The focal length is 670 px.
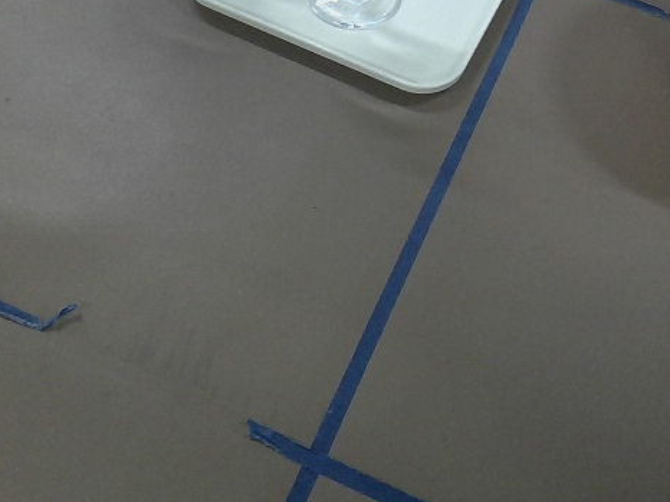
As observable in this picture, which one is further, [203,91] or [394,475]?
[203,91]

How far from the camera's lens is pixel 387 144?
1.447 ft

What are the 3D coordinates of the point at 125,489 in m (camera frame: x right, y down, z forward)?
(-0.106, 0.121, 0.356)

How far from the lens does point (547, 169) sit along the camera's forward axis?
1.418 ft

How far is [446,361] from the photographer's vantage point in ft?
1.247

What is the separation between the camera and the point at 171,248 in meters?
0.412

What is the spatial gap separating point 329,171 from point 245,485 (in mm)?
193

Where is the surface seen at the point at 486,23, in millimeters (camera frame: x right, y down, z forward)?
(109, -164, 471)

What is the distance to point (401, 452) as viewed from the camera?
0.360m

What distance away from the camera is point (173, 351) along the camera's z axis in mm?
385

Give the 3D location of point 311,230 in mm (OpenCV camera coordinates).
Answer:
(-14, -13, 416)

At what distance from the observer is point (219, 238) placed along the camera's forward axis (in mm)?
414

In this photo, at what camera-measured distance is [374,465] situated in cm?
35.8

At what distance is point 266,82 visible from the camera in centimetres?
46.2

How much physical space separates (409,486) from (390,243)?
140 mm

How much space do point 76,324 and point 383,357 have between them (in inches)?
6.86

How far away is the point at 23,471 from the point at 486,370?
9.83 inches

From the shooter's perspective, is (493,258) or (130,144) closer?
(493,258)

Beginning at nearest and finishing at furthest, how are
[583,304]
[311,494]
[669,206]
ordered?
[311,494] → [583,304] → [669,206]

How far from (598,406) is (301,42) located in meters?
0.304

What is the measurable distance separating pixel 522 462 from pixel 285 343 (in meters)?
0.145

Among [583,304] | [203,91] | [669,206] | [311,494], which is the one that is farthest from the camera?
[203,91]

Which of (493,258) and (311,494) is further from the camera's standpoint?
(493,258)
